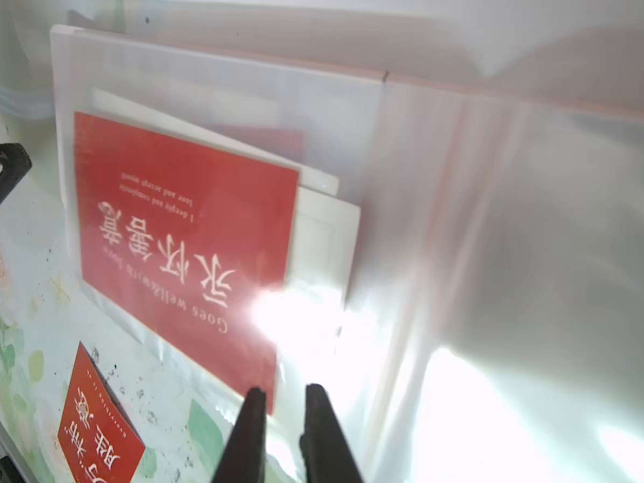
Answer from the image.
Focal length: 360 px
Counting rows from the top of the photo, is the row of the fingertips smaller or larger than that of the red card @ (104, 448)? smaller
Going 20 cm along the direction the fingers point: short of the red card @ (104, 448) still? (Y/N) N
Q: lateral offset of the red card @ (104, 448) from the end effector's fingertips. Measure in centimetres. left by 14.4
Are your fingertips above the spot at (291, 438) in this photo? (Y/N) Y
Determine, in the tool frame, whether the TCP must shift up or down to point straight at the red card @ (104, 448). down
